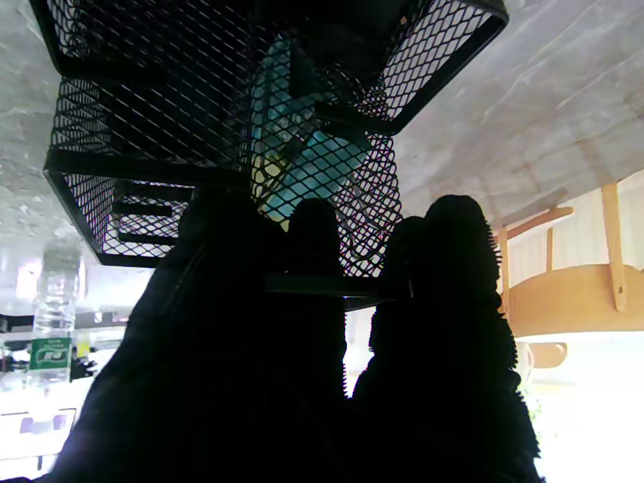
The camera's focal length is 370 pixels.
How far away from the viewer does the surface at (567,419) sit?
It's about 0.294 m away.
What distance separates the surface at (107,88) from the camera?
Its depth is about 0.106 m.
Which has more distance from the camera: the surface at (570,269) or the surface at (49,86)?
the surface at (570,269)
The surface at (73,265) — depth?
The surface at (73,265) sits about 0.425 m away.
